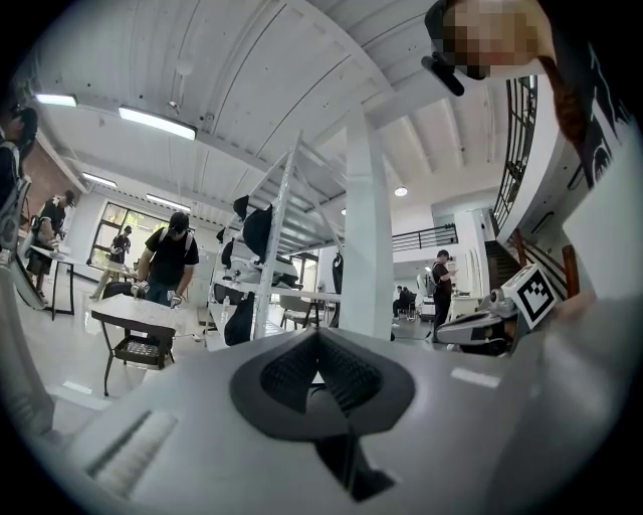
### If you measured from the camera, would the spot at (268,255) or the spot at (421,237) be closer?
Closer: the spot at (268,255)

### What's the camera's distance to the spot at (265,160)?
2.2 metres or so.

### Which is at less depth: the spot at (274,184) or the spot at (239,153)?
Closer: the spot at (274,184)

